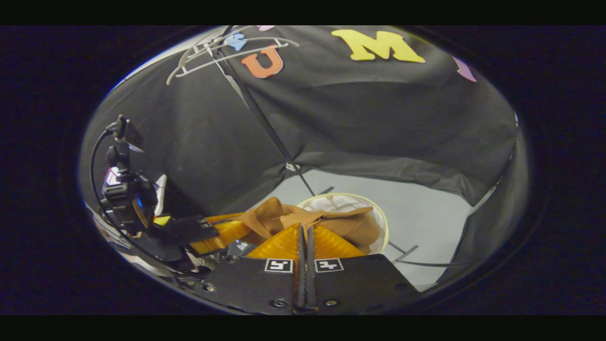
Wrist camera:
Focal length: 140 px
(1) What is the depth separation between point (301, 266) and point (236, 135), the farther of the two?
Solution: 770 millimeters
(2) How much distance separates the camera from point (224, 108)?
Solution: 651 millimeters
(3) Give me the depth of point (251, 84).
Solution: 578 millimeters
(4) Point (315, 241) — depth?
Solution: 110 millimeters
(5) Estimate the camera's range to point (261, 173).
Solution: 1219 millimeters
(6) Report the depth value at point (289, 240).
Solution: 112 millimeters
